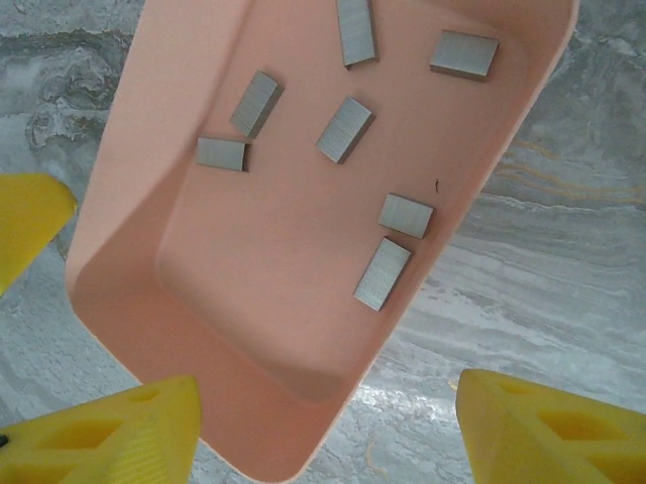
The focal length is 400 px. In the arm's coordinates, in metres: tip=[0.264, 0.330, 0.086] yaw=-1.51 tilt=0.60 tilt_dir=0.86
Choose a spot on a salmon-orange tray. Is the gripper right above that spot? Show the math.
Salmon-orange tray: at (252, 333)
Where the gripper would land: (404, 325)
Gap right in the image ≈ -0.071 m
Gap up in the image ≈ -0.010 m
Image right, in the arm's axes = (cos(yaw), sin(yaw)) = (cos(-1.51), sin(-1.51)) = (0.061, -0.998)
Image up, in the arm's axes = (-sin(yaw), cos(yaw)) = (0.998, 0.061)
Move = gap right · image right + gap up · image up = -0.071 · (0.061, -0.998) + (-0.010) · (0.998, 0.061) = (-0.014, 0.070) m
New position = tip + move = (0.264, 0.330) + (-0.014, 0.070) = (0.250, 0.400) m
Length of the move = √((-0.014)² + 0.070²) = 0.071 m
Lined up (within 0.02 m)? 0.071 ≥ 0.02, so no
